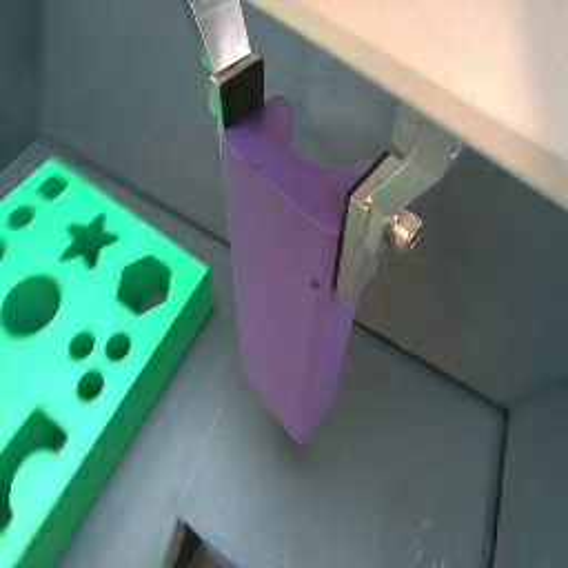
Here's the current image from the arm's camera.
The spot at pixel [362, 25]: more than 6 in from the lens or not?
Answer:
no
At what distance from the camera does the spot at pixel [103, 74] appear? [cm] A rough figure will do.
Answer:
43
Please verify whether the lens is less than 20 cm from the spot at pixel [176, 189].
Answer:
no
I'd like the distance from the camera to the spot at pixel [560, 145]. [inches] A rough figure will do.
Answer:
2
